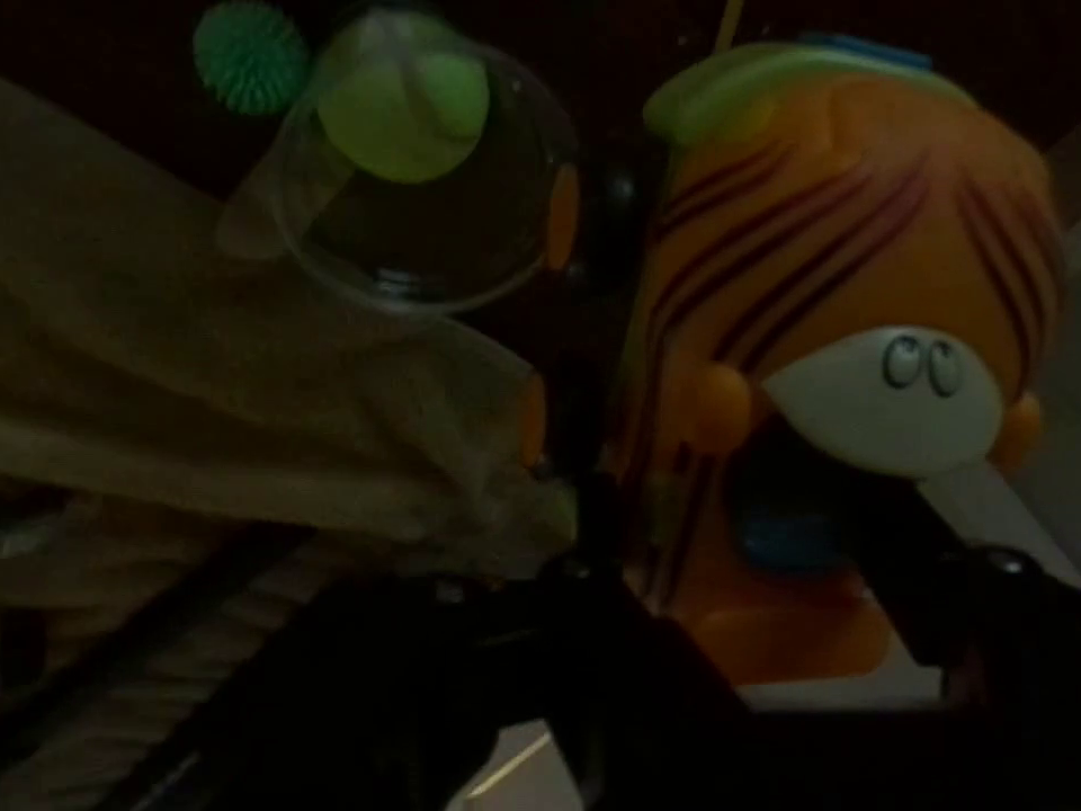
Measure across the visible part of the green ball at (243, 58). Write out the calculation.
True span ≈ 3.8 cm
Edges: (195, 58), (310, 58)
Span in the image = 310 - 195 = 115 px
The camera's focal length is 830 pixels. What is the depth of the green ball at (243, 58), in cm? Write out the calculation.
Depth = focal length · true span / span in the image = 830 · 3.8 / 115 = 27.4 cm
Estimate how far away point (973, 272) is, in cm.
13.7
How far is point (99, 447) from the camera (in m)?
0.398
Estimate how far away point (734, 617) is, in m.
0.163
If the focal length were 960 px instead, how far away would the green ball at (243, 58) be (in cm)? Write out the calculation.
Depth = focal length · true span / span in the image = 960 · 3.8 / 115 = 31.7 cm
